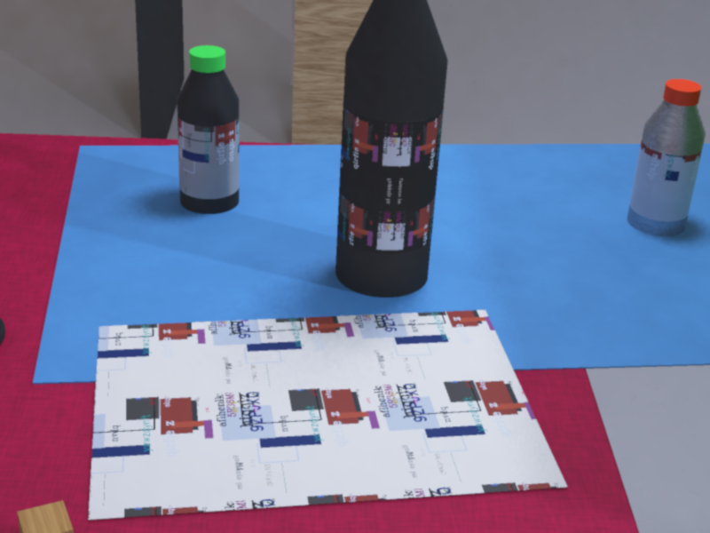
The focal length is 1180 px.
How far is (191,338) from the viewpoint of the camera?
0.871 m

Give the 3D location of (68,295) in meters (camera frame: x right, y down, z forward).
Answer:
(-0.222, 0.022, 0.914)

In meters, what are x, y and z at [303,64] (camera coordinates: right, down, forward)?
(-0.111, -0.439, 2.562)

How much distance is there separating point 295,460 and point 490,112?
2.283 metres

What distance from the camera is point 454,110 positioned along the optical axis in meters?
2.948

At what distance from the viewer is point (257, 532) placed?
700 mm

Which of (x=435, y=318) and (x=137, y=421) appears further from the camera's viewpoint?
(x=435, y=318)

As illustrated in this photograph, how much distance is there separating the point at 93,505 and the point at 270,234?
0.360 metres

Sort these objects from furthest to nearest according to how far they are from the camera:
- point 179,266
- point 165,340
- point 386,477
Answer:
1. point 179,266
2. point 165,340
3. point 386,477

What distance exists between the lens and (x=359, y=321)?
902 mm

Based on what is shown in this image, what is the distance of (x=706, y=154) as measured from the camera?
3.962 feet

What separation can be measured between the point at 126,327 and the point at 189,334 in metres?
0.048

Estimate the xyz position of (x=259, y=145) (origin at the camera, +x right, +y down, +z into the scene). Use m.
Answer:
(-0.095, -0.121, 1.173)

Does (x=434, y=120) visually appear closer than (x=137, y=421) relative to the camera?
No

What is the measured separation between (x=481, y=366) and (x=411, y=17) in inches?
10.07

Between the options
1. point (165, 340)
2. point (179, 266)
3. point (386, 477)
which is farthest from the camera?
point (179, 266)

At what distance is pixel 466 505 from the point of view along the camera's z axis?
72.9 cm

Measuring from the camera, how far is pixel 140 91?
2643 mm

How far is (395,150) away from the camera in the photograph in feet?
2.854

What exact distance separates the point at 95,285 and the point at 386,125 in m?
0.265

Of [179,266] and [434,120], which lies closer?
[434,120]

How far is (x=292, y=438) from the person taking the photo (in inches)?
30.53

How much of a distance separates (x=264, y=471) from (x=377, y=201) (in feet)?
0.797
